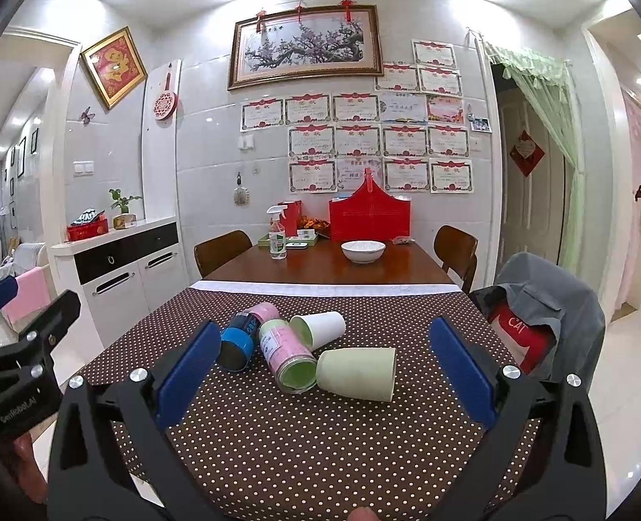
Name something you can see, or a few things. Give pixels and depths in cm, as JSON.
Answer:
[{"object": "red bag", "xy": [518, 329], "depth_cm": 57.8}]

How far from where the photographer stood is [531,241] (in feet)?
5.857

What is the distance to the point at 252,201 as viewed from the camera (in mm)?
1546

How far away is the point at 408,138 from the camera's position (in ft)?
4.322

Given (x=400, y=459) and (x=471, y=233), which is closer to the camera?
(x=400, y=459)

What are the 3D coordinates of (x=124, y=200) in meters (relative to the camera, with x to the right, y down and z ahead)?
(-1.266, -0.365, 1.283)

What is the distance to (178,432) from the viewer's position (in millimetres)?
259

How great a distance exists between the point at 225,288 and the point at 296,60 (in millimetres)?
1396

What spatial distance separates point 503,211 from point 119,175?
3.353 metres

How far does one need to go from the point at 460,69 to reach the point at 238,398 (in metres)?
1.889

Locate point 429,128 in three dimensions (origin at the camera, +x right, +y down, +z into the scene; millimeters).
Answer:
(641, -765, 1278)

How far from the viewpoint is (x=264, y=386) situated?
0.374 metres

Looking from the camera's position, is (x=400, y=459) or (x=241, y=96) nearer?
(x=400, y=459)

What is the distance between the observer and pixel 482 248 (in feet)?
4.727

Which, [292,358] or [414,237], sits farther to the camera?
[414,237]

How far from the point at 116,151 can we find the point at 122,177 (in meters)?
0.195

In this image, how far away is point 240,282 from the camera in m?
0.812

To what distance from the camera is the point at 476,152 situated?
1272 millimetres
